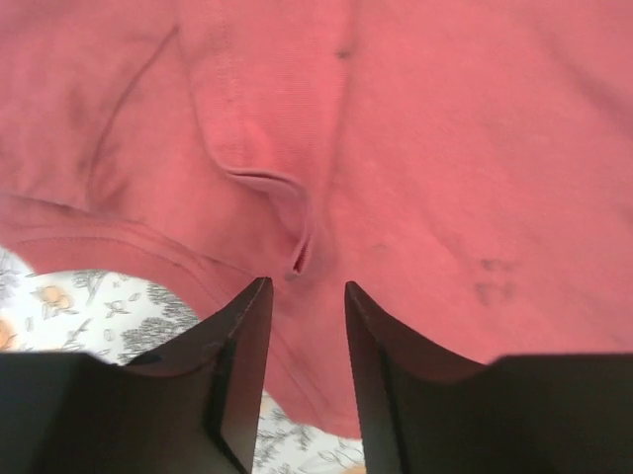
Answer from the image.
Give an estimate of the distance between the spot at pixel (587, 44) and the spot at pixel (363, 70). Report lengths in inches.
About 4.0 inches.
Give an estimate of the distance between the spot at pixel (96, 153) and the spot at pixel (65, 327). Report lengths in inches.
About 4.0 inches.
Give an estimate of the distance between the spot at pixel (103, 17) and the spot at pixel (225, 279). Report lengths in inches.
About 5.4 inches.
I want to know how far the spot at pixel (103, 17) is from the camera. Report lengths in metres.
About 0.175 metres.
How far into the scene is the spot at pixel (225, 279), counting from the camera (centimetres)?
About 20.9 centimetres.
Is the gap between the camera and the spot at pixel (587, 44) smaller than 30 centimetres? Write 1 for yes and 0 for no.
1
